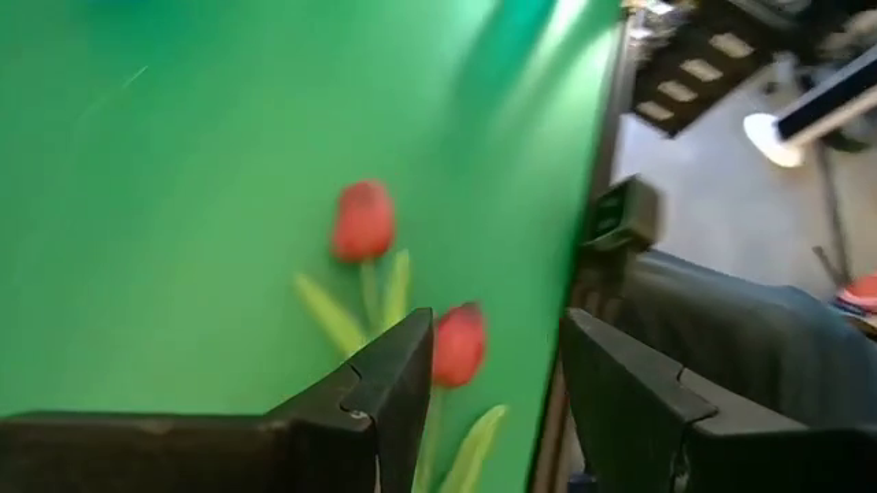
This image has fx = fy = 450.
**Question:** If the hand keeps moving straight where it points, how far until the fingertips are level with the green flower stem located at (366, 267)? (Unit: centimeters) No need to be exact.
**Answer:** That'd be 14 centimeters.

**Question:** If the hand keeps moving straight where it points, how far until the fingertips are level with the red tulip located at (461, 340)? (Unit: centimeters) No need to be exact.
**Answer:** That'd be 10 centimeters.

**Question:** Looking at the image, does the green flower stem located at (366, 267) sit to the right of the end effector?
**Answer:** No

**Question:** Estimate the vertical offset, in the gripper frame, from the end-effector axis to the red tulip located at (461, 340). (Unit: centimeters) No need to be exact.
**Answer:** Move 6 centimeters down.

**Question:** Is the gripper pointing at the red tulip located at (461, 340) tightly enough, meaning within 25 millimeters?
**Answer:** No

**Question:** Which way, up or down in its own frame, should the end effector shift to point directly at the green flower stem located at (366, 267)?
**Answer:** Move down.

